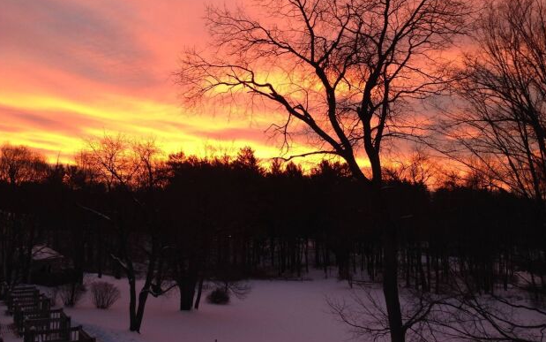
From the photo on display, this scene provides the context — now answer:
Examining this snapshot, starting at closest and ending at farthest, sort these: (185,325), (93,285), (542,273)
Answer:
(542,273) → (185,325) → (93,285)

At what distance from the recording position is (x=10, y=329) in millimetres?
18094

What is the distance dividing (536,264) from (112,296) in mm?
26534

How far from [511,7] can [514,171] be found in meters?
2.19

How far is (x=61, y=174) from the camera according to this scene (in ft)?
124

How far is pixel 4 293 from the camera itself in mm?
28788

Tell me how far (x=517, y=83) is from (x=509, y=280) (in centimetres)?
257

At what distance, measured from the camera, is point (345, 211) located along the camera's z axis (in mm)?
52090

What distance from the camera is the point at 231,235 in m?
30.5

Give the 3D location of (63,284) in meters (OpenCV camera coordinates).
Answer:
(-15.55, 8.36, 34.68)

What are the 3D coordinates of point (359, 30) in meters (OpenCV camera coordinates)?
(1.80, -2.92, 9.75)

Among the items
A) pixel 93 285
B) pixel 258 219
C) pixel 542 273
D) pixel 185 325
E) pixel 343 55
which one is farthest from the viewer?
pixel 258 219

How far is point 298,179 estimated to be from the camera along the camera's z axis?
187 ft

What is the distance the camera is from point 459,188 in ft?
26.3

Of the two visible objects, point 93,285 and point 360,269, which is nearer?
point 93,285

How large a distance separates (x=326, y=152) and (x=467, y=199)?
3.27 m

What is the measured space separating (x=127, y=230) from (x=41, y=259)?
2232 cm

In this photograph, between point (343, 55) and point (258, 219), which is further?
point (258, 219)

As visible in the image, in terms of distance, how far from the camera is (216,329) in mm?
23104

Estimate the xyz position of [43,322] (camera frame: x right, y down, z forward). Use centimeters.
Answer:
(-687, 452, 1403)

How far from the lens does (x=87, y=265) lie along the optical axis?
171 ft

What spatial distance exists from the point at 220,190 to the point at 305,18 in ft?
65.4

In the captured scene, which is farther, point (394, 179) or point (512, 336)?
point (394, 179)
